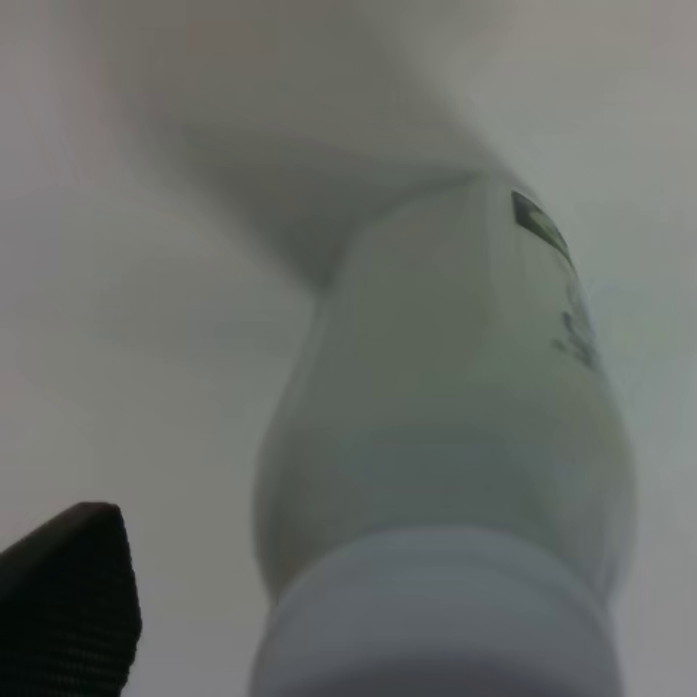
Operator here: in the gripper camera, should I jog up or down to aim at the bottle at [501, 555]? up
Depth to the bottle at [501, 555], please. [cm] 9.5 centimeters
